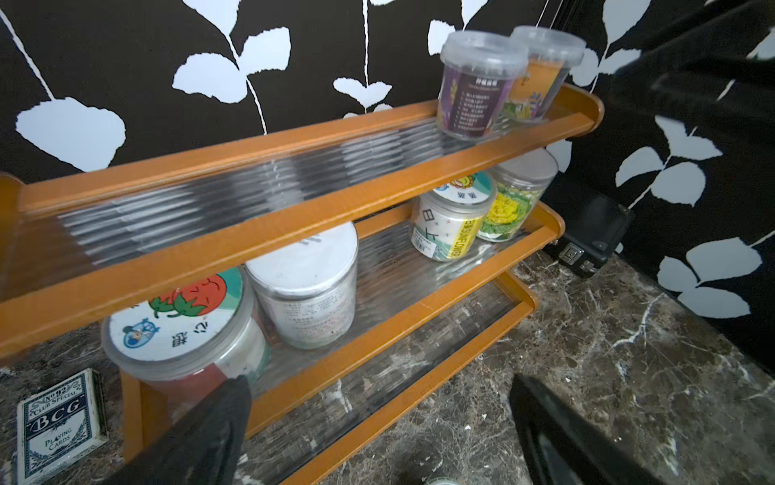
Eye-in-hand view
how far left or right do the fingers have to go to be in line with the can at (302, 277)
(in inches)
2.1in to the left
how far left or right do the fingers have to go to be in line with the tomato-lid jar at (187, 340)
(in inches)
4.6in to the left
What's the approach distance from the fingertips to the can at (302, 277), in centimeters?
9.0cm
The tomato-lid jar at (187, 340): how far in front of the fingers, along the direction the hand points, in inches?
2.2in
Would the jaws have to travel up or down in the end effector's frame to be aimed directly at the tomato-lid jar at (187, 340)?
down
